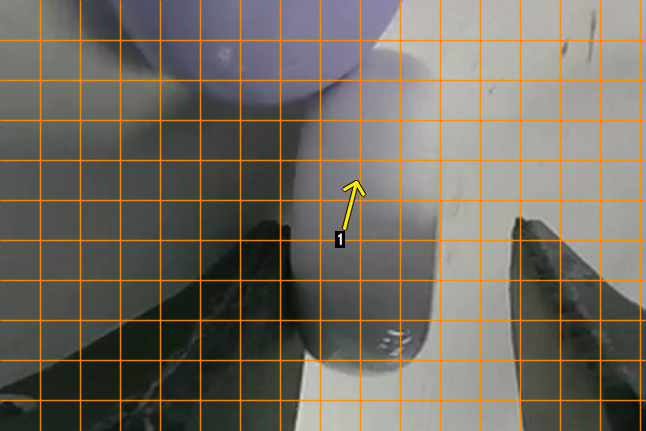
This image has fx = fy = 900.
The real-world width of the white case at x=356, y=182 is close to 2 cm.
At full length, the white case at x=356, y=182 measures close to 4 cm.
